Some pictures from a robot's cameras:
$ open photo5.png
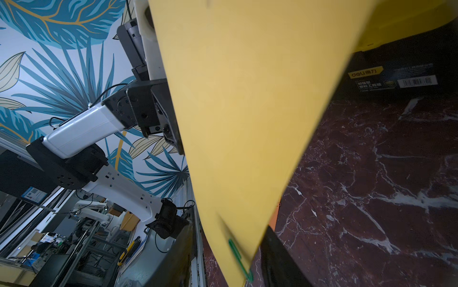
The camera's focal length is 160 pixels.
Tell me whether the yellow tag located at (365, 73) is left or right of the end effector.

right

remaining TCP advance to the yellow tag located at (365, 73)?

25.9 cm

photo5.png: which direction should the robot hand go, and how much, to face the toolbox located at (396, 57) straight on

right by 25.9 cm and up by 8.5 cm

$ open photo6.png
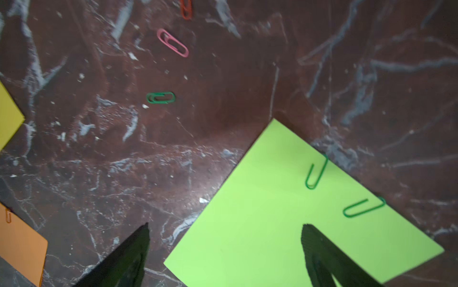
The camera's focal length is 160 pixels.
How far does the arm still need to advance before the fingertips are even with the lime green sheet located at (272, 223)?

3.8 cm

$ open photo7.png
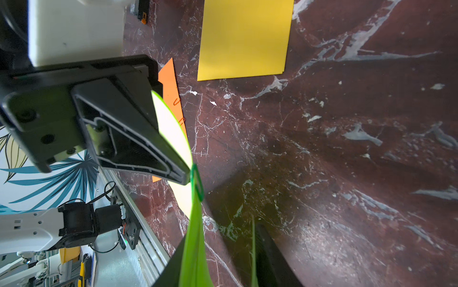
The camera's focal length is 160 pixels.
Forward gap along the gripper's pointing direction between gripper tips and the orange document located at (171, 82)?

27.4 cm

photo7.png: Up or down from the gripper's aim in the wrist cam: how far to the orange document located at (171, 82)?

up by 4.2 cm

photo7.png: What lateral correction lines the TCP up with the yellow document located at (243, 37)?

right by 2.3 cm

